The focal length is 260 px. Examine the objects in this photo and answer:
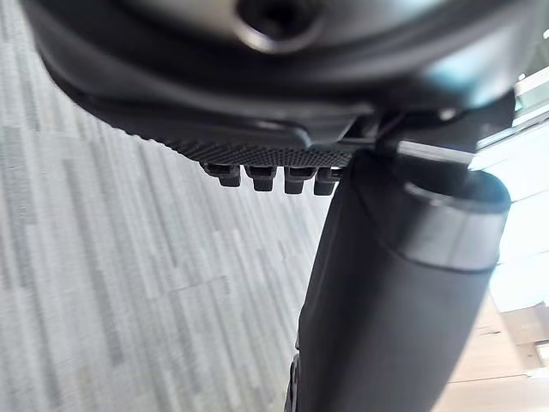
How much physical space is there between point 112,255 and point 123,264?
1.36 inches

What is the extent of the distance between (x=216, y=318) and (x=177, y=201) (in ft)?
1.331

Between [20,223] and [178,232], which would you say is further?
[178,232]

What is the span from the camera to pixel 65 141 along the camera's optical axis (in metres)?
0.671

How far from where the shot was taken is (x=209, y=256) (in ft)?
2.899

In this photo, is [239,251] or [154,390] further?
[239,251]

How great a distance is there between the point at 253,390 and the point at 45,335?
1.951 feet

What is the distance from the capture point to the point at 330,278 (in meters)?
0.060

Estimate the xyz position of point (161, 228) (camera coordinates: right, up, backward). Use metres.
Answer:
(-0.381, -0.032, -0.788)

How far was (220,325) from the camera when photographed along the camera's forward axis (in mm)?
824

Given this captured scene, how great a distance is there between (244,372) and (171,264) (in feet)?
1.386

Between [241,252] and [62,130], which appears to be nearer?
[62,130]

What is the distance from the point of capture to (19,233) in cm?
53.9

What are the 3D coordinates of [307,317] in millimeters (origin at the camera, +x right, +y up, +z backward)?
(6, -27, -71)

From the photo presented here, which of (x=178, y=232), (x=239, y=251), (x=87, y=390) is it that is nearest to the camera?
(x=87, y=390)

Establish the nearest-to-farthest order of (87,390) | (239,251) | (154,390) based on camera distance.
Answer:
(87,390) → (154,390) → (239,251)

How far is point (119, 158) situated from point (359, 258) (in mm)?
895

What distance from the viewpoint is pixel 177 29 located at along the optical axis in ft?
0.131

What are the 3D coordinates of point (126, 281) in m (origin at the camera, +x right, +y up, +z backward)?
(-0.413, -0.163, -0.666)

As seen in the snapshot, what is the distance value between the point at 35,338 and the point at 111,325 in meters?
0.134

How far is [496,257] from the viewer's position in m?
0.047

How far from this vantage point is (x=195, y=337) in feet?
2.458

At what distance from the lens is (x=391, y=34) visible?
0.130 feet
